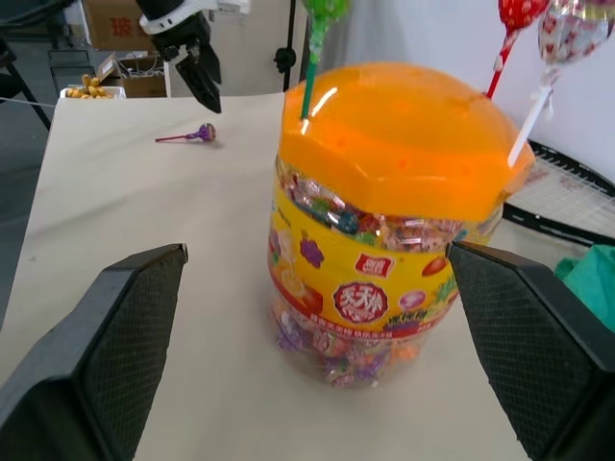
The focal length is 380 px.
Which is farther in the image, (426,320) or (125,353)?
(426,320)

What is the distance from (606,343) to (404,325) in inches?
7.01

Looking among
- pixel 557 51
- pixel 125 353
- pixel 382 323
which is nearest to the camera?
pixel 125 353

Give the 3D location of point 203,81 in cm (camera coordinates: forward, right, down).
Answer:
(41.6, -10.8, -16.3)

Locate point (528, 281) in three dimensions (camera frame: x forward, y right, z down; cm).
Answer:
(7.2, 4.3, 1.0)

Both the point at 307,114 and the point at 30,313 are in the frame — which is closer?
the point at 307,114

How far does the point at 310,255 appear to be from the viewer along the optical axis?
0.22 m

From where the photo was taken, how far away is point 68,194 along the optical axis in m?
0.42

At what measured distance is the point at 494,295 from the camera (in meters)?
0.08

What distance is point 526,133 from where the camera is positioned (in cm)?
18.0

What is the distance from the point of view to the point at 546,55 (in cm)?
16.2

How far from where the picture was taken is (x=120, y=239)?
382 millimetres

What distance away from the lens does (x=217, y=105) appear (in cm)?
44.5

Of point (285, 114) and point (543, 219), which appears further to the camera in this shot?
point (543, 219)

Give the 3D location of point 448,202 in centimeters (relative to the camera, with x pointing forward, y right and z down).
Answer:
(17.9, 7.0, -1.3)

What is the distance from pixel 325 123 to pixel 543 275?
0.451 feet

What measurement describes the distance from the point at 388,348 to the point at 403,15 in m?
0.93

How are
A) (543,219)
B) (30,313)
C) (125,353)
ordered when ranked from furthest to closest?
(543,219) → (30,313) → (125,353)

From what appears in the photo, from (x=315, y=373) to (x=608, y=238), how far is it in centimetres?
38.3

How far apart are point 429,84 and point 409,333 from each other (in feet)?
0.50

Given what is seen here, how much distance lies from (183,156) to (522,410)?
0.51 metres

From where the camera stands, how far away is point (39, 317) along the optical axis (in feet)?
0.99

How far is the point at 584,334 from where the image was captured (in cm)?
6.1
